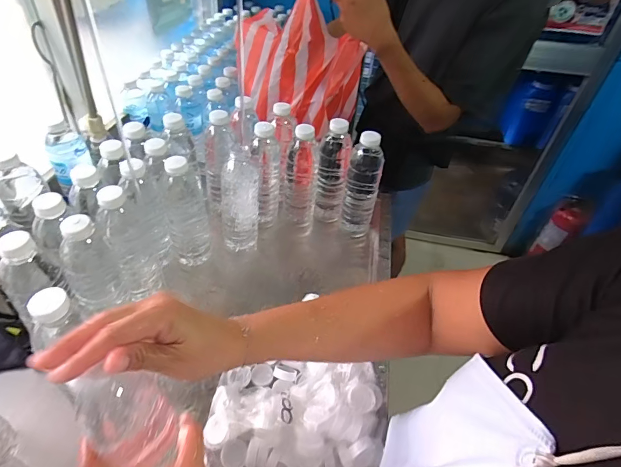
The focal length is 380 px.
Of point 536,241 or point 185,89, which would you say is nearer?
point 185,89

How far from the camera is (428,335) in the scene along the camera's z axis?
15.50 inches

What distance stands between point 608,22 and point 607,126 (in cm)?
47.9

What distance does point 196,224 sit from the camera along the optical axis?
596mm

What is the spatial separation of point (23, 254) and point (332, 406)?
1.276 ft

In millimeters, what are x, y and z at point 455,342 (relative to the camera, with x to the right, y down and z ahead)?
(141, 106, 383)

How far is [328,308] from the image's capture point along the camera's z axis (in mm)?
375

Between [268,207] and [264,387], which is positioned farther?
[268,207]

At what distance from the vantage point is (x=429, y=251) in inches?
78.36

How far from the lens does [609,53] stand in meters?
1.347

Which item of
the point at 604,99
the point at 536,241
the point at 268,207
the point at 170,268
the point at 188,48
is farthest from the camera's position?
the point at 536,241

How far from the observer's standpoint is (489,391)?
27.7 cm

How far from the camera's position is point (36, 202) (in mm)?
430

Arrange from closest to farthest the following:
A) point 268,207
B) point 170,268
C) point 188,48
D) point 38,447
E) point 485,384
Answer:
point 485,384, point 38,447, point 170,268, point 268,207, point 188,48

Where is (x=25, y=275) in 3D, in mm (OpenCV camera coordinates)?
(-323, 47, 413)

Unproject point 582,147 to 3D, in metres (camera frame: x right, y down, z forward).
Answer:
(1.180, -0.378, 1.679)

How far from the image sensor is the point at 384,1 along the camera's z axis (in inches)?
24.92

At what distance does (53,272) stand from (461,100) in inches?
30.38

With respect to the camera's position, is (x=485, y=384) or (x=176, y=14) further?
(x=176, y=14)

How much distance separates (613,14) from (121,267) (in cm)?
165.2

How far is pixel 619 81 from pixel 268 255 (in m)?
1.544

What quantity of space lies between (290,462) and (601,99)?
1.745m

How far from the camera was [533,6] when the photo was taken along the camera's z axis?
70.7 centimetres
